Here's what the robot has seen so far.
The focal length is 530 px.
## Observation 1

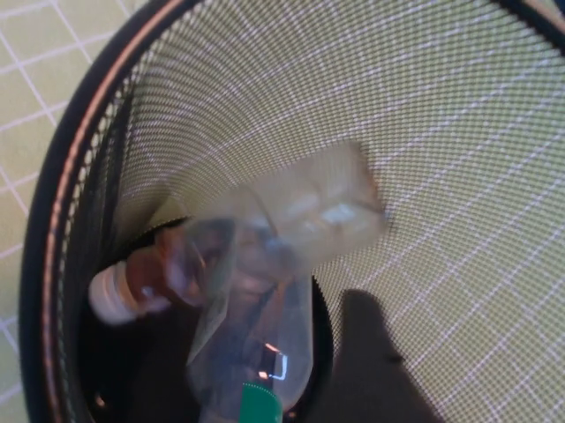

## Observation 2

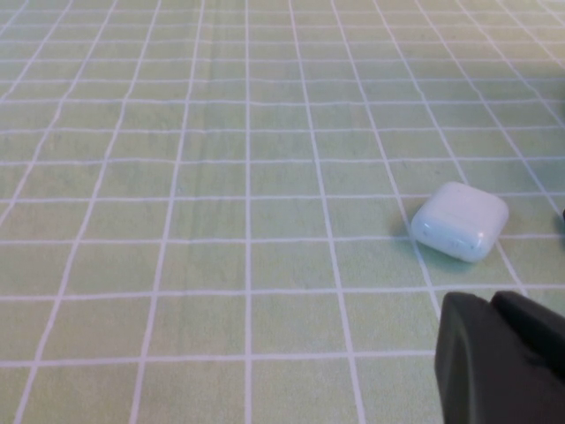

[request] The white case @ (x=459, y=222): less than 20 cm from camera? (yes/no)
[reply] no
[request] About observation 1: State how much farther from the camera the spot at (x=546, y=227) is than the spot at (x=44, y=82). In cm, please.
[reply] 14.2 cm
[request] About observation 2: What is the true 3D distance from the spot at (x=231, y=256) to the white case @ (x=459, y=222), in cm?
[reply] 12.7 cm
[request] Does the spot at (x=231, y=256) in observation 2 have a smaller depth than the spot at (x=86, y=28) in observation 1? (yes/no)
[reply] yes
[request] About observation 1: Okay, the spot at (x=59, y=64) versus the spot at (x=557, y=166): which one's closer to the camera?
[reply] the spot at (x=59, y=64)
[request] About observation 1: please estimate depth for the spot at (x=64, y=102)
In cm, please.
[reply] 39.9 cm
